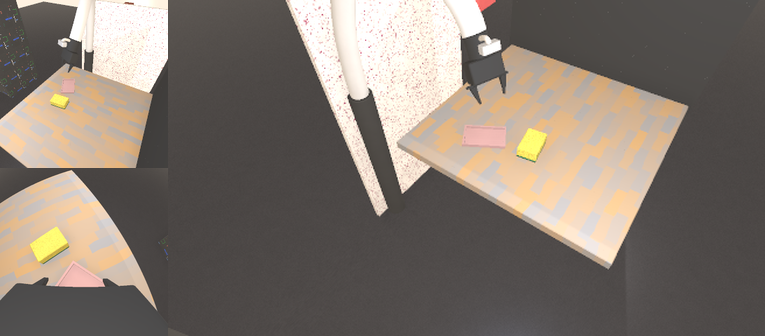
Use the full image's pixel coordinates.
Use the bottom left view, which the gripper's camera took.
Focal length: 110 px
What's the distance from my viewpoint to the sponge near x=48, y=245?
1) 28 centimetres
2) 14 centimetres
1
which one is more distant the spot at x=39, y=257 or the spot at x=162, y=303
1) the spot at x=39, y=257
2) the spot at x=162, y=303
2
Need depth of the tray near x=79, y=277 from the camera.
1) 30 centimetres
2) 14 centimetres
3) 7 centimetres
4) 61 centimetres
1
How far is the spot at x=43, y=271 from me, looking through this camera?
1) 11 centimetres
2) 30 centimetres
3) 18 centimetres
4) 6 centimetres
2
